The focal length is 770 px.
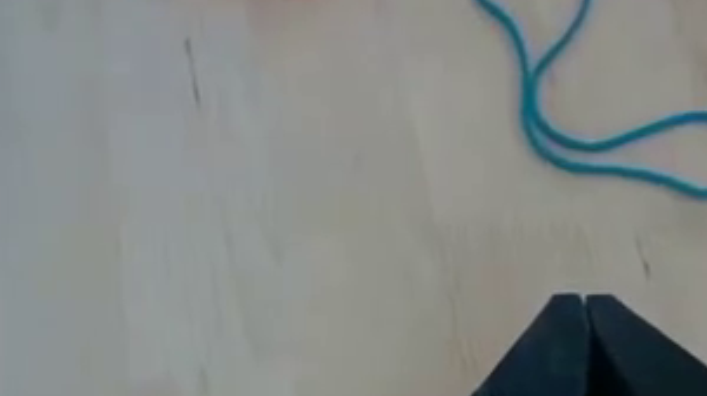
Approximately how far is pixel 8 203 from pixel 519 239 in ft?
0.503

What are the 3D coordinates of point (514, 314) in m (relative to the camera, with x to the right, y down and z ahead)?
(0.047, 0.034, 0.219)

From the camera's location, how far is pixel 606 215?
224mm

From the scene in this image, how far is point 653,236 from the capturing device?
22.0 centimetres

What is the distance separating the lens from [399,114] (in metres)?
0.245

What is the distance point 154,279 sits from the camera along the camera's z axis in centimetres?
23.9

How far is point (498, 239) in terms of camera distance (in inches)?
8.94

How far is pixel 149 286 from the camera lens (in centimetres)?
23.8

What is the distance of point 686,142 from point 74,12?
0.204 metres

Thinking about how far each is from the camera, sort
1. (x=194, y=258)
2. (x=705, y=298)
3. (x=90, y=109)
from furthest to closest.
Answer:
(x=90, y=109) > (x=194, y=258) > (x=705, y=298)

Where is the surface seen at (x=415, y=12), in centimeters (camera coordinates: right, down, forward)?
(2.1, -6.2, 25.6)

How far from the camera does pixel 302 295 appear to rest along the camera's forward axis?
0.230 metres

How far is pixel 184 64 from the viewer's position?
261mm

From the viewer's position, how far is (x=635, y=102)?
0.235 metres

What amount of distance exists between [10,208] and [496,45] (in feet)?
0.512

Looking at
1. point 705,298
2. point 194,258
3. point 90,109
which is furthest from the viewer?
point 90,109

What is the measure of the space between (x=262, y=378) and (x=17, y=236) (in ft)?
0.281

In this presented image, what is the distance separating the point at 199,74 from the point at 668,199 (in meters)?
0.154

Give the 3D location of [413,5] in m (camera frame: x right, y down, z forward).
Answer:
(0.021, -0.064, 0.257)

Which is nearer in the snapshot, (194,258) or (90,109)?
(194,258)

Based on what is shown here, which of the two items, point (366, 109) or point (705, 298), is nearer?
point (705, 298)

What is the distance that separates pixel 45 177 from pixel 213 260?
5.9 cm
